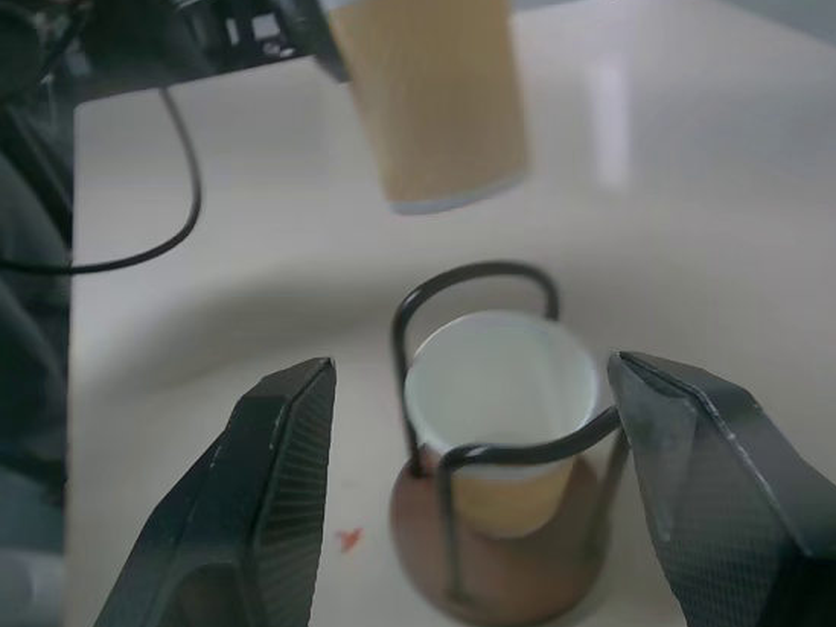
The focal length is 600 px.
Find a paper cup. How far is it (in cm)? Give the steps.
Position in the image: (418, 23)
Edge pixels: (353, 86), (514, 67)
Size in pixels = √((514 - 353)² + (86 - 67)²) = 162 px
Actual size ≈ 4.9 cm
Distance from the camera = focal length × actual size / size in pixels = 600 × 4.9 / 162 = 18.1 cm
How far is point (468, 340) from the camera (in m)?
0.246
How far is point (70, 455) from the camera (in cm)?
34.3
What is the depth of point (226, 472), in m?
0.067
